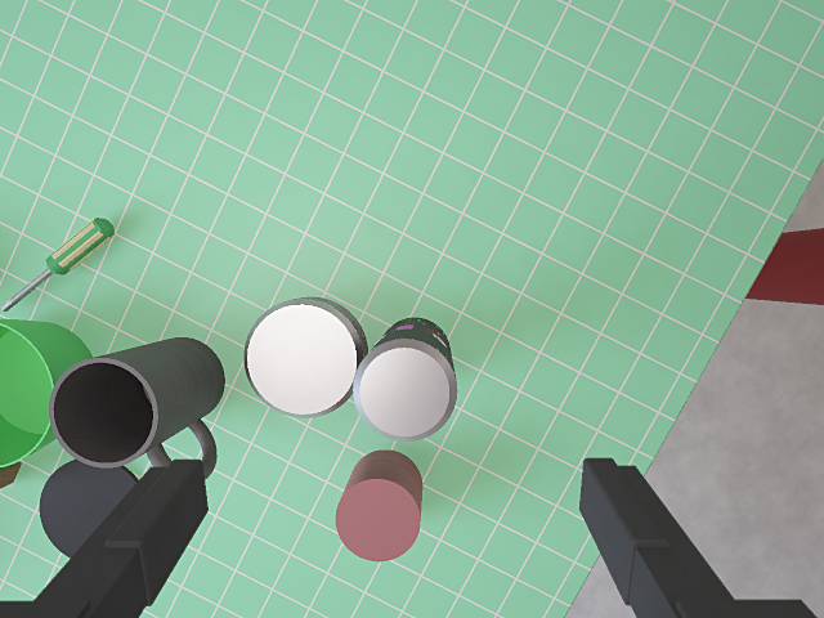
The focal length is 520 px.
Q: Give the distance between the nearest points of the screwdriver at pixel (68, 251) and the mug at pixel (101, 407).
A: 82 mm
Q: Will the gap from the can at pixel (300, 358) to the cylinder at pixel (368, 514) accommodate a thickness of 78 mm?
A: no
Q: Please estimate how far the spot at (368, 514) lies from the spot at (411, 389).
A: 131 mm
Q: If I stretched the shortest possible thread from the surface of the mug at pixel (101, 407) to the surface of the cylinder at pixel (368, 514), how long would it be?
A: 90 mm
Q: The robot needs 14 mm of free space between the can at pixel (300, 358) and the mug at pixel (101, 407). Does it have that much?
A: yes
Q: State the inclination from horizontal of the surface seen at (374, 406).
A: 0 degrees
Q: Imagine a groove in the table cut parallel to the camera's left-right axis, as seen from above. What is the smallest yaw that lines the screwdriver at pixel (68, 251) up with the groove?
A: 37 degrees
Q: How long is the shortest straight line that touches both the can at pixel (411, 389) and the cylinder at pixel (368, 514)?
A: 51 mm
